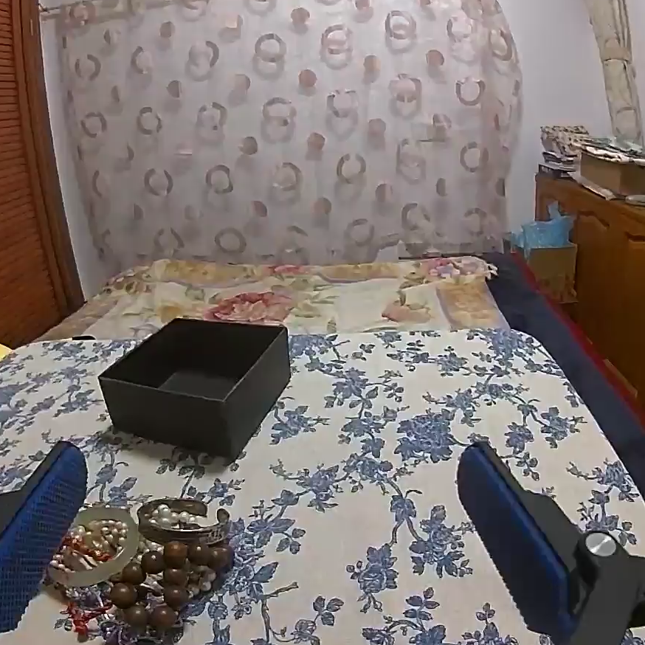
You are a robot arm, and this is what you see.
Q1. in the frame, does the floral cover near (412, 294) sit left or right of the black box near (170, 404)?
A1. right

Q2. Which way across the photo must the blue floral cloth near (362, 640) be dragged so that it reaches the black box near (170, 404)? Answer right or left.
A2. left

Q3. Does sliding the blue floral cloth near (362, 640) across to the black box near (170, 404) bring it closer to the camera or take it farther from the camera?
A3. farther

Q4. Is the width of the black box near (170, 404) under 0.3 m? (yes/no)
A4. Yes.

